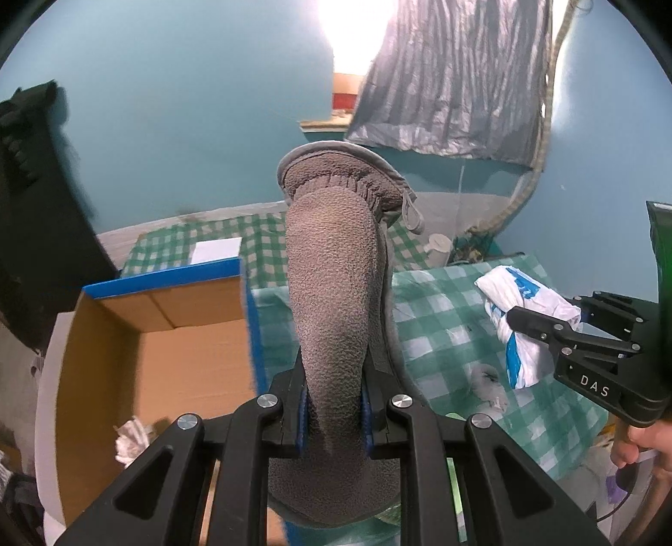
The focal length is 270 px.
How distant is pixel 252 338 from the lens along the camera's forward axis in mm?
211

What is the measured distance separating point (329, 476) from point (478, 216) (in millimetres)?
1467

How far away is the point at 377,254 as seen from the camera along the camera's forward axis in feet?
0.403

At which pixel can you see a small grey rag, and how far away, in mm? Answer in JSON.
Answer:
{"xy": [484, 379], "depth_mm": 259}

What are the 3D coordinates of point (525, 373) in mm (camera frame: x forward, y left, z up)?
(149, -142, -73)

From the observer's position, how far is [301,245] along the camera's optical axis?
0.110 meters

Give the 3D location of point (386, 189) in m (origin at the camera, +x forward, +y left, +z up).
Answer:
(0.136, -0.027, 0.045)

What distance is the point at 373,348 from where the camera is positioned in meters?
0.116

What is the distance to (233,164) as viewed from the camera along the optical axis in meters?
0.842

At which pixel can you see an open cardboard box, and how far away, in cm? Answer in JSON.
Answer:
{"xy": [161, 336], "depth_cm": 30.0}

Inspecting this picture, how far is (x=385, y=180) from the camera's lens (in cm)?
13.4

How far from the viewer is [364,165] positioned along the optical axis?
5.09 inches

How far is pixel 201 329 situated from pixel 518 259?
57.9 centimetres

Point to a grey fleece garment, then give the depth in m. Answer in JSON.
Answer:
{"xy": [333, 293], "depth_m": 0.101}

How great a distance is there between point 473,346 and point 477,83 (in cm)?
92.7

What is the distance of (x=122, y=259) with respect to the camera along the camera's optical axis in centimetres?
99.7

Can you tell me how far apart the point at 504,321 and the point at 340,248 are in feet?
0.515

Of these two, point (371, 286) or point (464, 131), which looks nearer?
point (371, 286)

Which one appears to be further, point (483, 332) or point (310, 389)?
point (483, 332)

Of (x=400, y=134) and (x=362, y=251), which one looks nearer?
(x=362, y=251)
